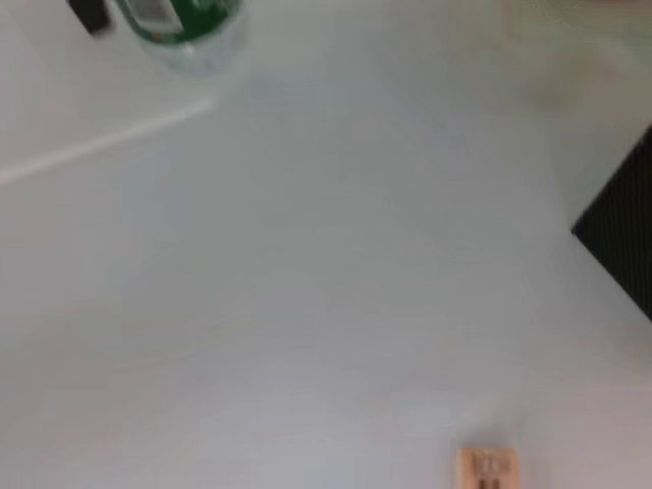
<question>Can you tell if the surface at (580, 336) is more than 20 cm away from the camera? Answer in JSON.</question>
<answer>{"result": true}</answer>
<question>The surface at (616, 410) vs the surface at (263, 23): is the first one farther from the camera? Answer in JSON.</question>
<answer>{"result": false}</answer>
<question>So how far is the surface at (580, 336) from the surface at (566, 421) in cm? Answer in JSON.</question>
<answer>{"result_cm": 3.6}</answer>
